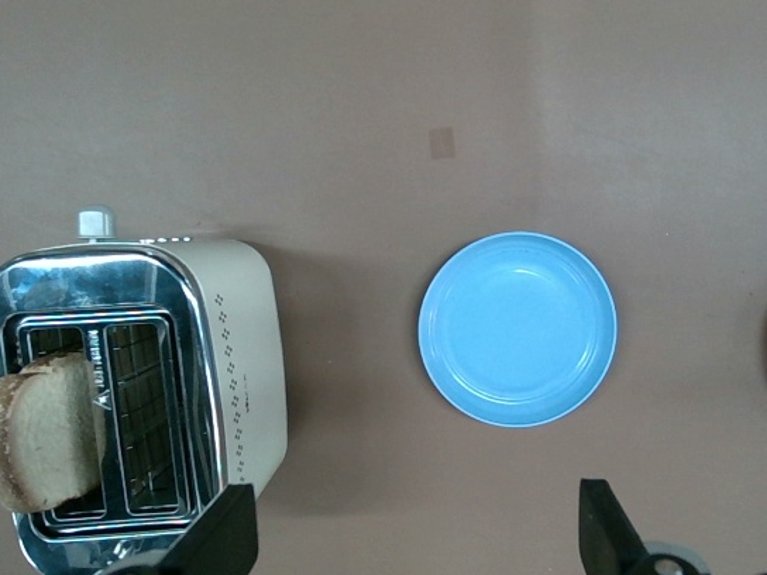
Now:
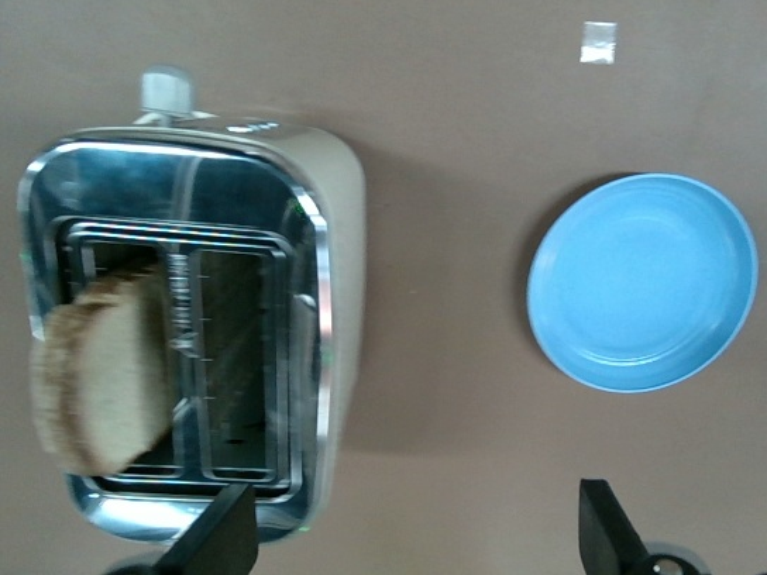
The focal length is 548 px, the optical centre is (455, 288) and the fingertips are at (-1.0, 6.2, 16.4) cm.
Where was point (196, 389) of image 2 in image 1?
[112, 437]
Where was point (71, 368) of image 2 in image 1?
[7, 418]
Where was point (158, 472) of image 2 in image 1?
[90, 515]
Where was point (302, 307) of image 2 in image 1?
[187, 359]
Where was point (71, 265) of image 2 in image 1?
[18, 350]
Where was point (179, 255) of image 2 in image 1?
[94, 331]
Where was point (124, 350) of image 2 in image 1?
[55, 409]
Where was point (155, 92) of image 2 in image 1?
[87, 224]
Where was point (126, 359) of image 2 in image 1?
[57, 416]
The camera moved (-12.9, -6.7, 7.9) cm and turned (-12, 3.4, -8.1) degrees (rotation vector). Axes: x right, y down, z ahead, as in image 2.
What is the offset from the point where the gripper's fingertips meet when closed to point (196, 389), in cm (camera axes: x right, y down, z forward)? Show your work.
In image 1: (112, 437)
Lens distortion: small
Corrected for the turn = (112, 437) rotated by (12, -3.4, 8.1) degrees = (65, 270)
Disparity in x = 65 − 196 = -131 px
Pixels from centre = 65 − 455 = -390 px
Depth = (focal length × move right − pixels from centre × move ahead) / disparity = (548 × (-12.9) − (-390) × 7.9) / (-131) = (-7069.2 − (-3081)) / (-131) = -3988.2 / (-131) = 30.4 cm
Right of the camera = (x − centre x) × depth / focal length = (196 − 455) × 30.4 / 548 = -14.4 cm
Down from the camera = (y − centre y) × depth / focal length = (389 − 288) × 30.4 / 548 = 5.6 cm
From the fingertips = (right, down, depth) − fingertips = (-14.4, 5.6, 30.4) − (-1.0, 6.2, 16.4) = (-13.4, -0.6, 14.0) cm
Is that point where the fingertips would close? no
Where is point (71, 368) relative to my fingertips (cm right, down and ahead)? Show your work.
In image 1: (7, 418)
Lens distortion: small
Corrected for the turn = (7, 418) rotated by (12, -3.4, 8.1) degrees = (-49, 236)
Disparity in y = 236 − 368 = -132 px
Pixels from centre = 236 − 288 = -52 px
Depth = (focal length × move down − pixels from centre × move ahead) / disparity = (548 × (-6.7) − (-52) × 7.9) / (-132) = (-3671.6 − (-410.8)) / (-132) = -3260.8 / (-132) = 24.7 cm
Right of the camera ≈ -17.6 cm
Down from the camera ≈ 3.7 cm
From the fingertips = (right, down, depth) − fingertips = (-17.6, 3.7, 24.7) − (-1.0, 6.2, 16.4) = (-16.6, -2.5, 8.3) cm
Is that point where the fingertips would close? no
